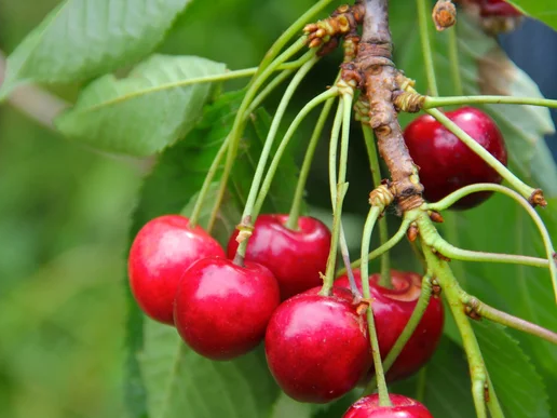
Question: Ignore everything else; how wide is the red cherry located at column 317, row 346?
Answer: Approximately 2.2 cm

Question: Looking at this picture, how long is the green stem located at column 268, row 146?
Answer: Approximately 4.5 cm

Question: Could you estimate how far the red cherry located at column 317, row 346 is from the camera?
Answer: Approximately 22.6 cm

